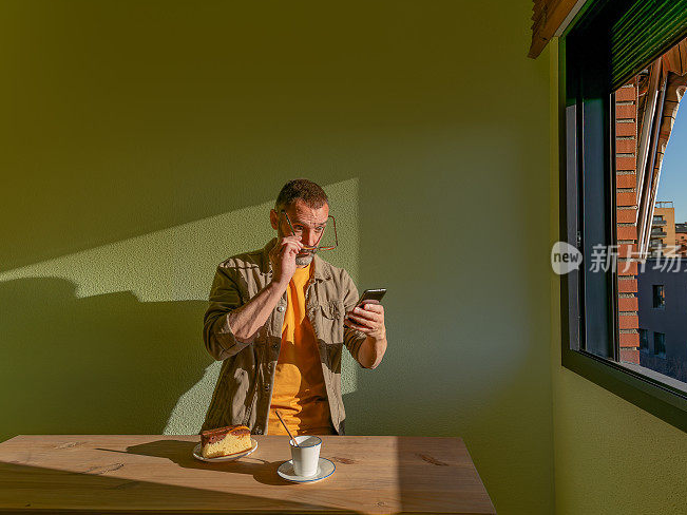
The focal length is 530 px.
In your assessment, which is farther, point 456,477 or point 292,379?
point 292,379

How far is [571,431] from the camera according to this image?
83.2 inches

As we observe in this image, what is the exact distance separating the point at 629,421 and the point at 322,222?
1.19 metres

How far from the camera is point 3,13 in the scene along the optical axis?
2636 millimetres

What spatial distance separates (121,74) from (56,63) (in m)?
0.34

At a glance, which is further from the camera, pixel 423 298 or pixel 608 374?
pixel 423 298

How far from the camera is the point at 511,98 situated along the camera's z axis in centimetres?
238

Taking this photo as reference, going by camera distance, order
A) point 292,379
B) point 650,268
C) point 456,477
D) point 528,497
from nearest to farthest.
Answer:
point 456,477 → point 650,268 → point 292,379 → point 528,497

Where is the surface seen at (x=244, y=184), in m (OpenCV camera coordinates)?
(-0.46, -0.34, 2.48)

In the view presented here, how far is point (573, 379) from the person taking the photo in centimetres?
209

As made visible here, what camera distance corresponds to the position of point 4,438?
263 centimetres

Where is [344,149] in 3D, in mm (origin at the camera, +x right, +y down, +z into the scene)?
(6, -502, 2439)

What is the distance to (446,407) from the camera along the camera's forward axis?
2.40 m

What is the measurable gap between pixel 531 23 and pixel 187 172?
68.3 inches

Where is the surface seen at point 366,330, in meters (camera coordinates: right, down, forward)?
(0.08, 0.24, 1.71)

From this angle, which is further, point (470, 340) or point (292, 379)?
point (470, 340)

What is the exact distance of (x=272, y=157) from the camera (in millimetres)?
2476

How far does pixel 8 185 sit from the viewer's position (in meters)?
2.61

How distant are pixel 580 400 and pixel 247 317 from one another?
4.31 feet

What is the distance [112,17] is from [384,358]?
6.82ft

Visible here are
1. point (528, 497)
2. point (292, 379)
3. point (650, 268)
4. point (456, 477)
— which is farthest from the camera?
point (528, 497)

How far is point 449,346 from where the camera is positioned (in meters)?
2.40

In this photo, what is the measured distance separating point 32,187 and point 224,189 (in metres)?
0.95
